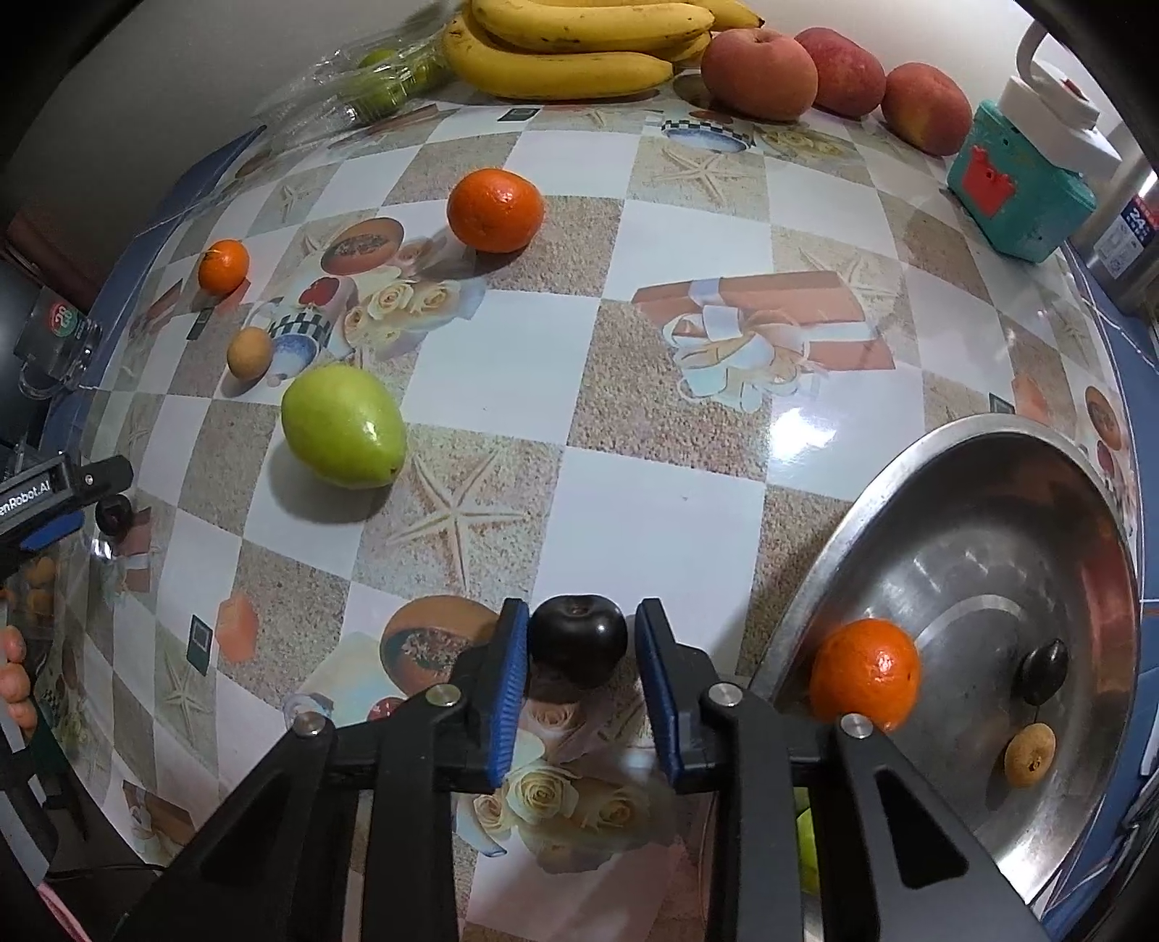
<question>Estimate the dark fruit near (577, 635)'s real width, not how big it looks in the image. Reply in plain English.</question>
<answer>I'd put it at 2.6 centimetres.</answer>
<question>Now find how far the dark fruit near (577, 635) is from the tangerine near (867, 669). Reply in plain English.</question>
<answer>About 7.8 centimetres apart.</answer>
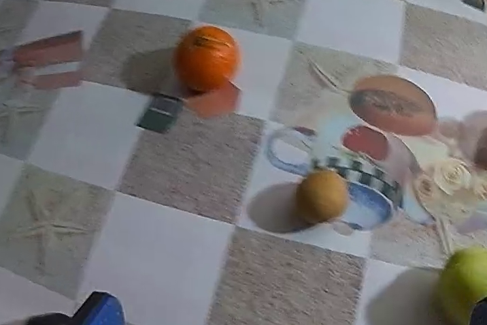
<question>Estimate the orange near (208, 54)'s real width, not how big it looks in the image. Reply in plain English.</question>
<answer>I'd put it at 3.6 centimetres.</answer>
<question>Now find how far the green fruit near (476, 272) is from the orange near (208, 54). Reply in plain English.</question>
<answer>About 16.9 centimetres apart.</answer>
